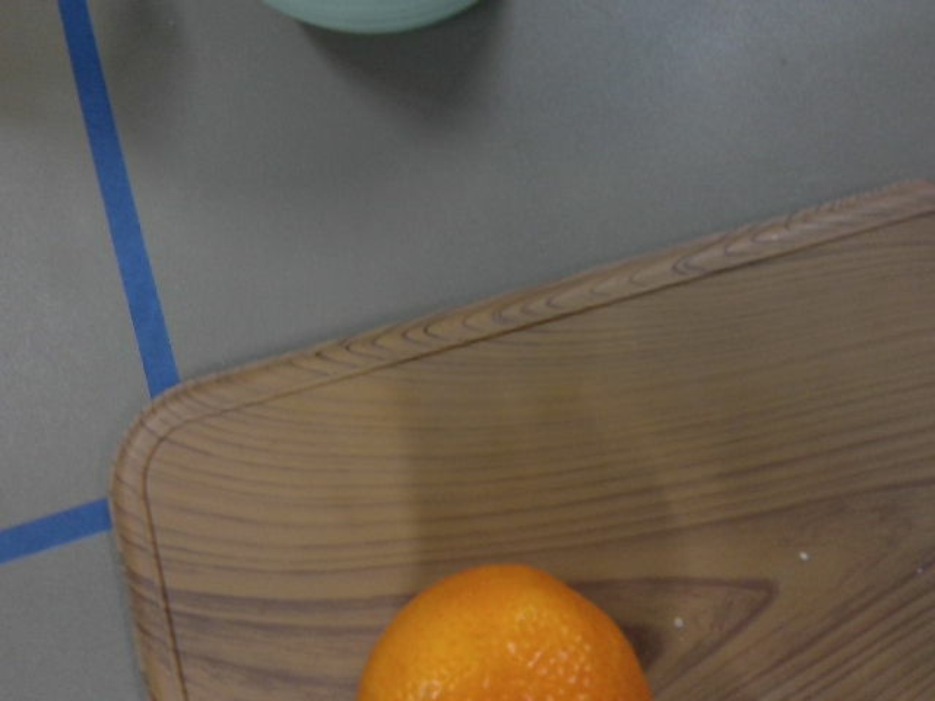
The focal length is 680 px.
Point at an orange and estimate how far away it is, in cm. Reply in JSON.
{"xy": [498, 631], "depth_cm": 15.0}
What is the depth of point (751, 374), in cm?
21.1
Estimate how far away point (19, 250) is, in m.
0.23
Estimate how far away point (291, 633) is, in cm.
19.6
